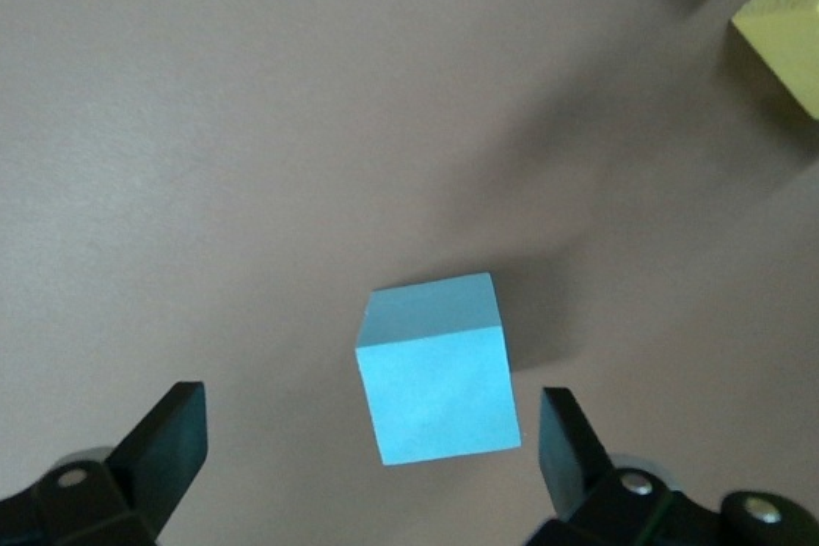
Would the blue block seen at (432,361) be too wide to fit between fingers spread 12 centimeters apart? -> no
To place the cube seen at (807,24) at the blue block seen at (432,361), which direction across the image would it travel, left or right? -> left
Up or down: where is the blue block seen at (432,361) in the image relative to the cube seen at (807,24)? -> down
